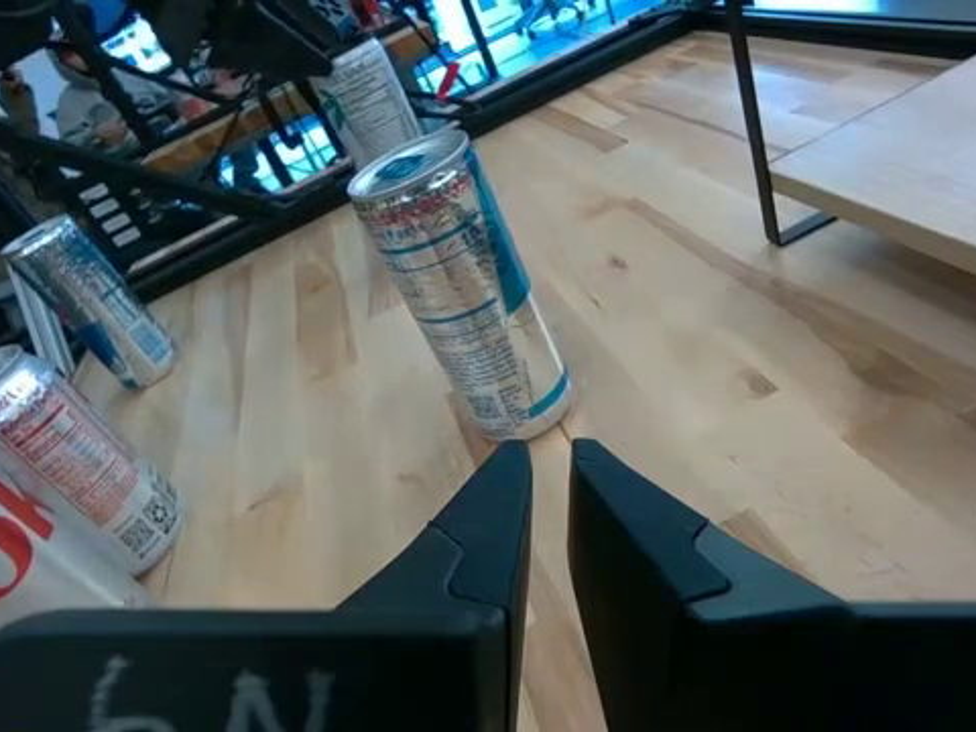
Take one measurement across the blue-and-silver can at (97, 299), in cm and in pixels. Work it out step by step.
True span ≈ 5.2 cm
Edges: (69, 326), (121, 277)
Span in the image = √((121 - 69)² + (326 - 277)²) = 71 px
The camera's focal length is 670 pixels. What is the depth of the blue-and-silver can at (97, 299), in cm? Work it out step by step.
Depth = focal length · true span / span in the image = 670 · 5.2 / 71 = 49.1 cm
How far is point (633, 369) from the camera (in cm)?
29.7
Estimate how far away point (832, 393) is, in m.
0.251
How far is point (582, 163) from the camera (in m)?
0.511
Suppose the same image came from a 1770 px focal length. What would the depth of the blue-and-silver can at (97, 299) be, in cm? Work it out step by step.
Depth = focal length · true span / span in the image = 1770 · 5.2 / 71 = 129.6 cm
